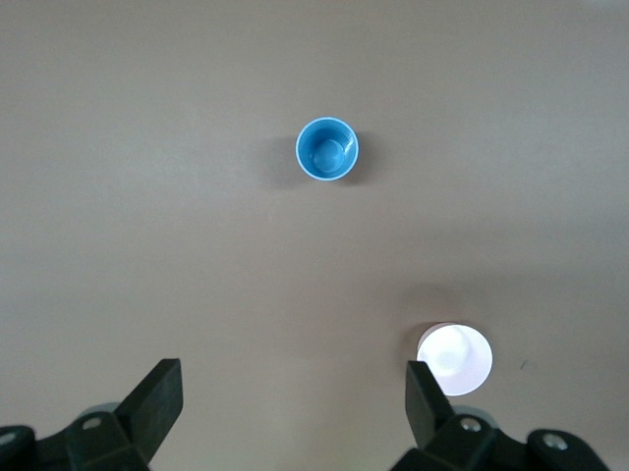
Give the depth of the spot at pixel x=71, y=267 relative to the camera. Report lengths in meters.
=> 0.649 m
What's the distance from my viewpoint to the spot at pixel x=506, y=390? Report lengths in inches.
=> 25.6 in
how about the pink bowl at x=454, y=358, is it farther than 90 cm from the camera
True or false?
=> False
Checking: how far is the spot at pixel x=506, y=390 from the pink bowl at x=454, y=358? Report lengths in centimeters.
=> 11.2 cm
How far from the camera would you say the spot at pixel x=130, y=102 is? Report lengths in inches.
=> 24.0 in
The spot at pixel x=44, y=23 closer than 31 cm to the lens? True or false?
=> False
